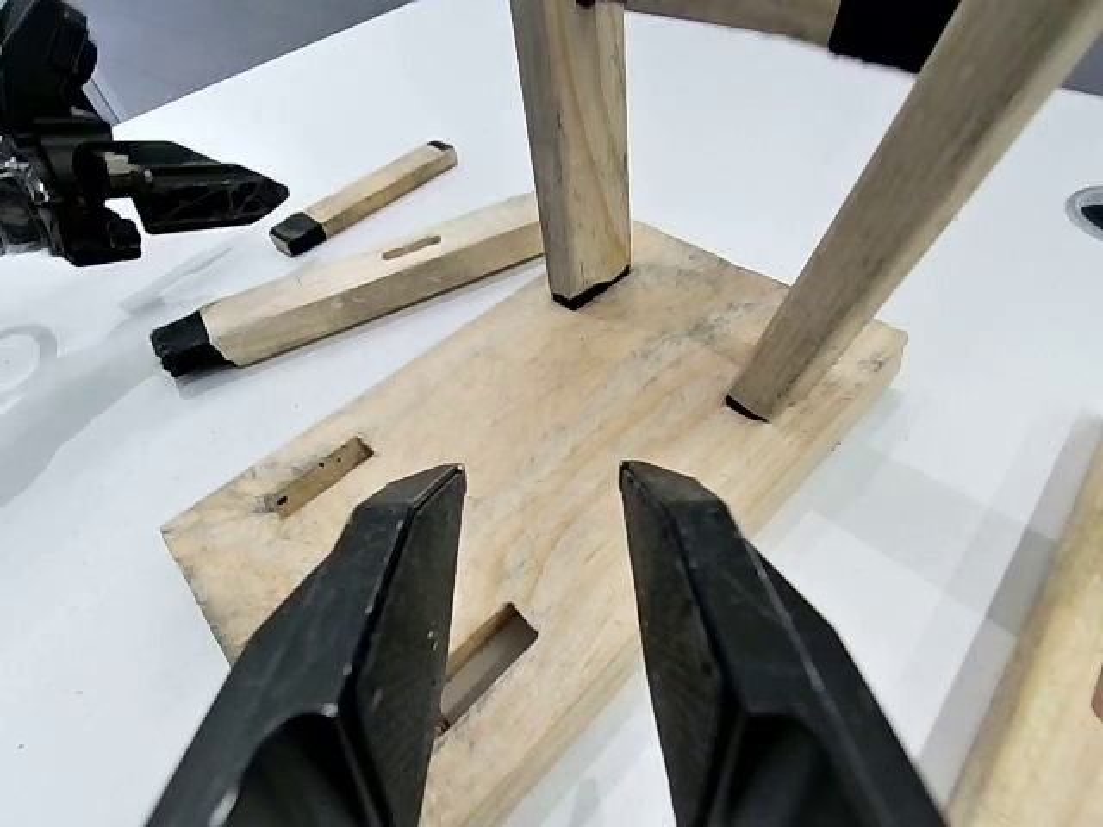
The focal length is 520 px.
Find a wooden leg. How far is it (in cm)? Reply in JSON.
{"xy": [569, 42], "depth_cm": 16.3}
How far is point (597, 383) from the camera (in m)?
0.192
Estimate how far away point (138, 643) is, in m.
0.185
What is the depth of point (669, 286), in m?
0.217
